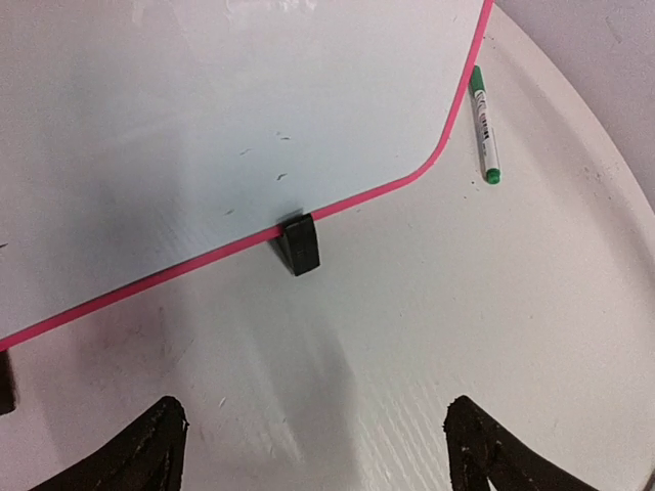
How far forward, along the gripper's axis, is the green cap seen at column 494, row 173 from the tips of the jaws? Reply in plain English.
Answer: The axial distance from the jaws to the green cap seen at column 494, row 173 is 16 centimetres.
To center the gripper's aim on the green cap seen at column 494, row 173, which vertical direction in the camera picture? Reply in plain English.
Answer: Pointing the TCP at the green cap seen at column 494, row 173 means moving it in the image up.
how much do we shift the wrist sideways to center the fingers on the green cap seen at column 494, row 173
Reply in plain English.
Answer: The side offset from the fingertips to the green cap seen at column 494, row 173 works out to 12 centimetres right.
Can you confirm the jaws are lined up with the whiteboard seen at column 171, row 127 to within 5 centimetres? (Y/N)
Answer: N
